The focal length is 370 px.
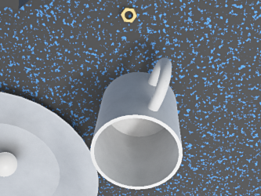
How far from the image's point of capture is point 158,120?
1.001 ft

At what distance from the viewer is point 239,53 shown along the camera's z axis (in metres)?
0.364

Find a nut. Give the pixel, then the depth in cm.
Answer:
[125,17], 34.7 cm

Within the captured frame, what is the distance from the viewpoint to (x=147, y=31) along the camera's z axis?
1.173ft

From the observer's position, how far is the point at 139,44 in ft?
1.196

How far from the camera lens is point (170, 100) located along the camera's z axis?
355mm

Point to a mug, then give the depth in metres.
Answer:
[138, 140], 0.406 metres

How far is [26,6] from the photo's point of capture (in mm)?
351

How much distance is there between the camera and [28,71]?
38.4 centimetres
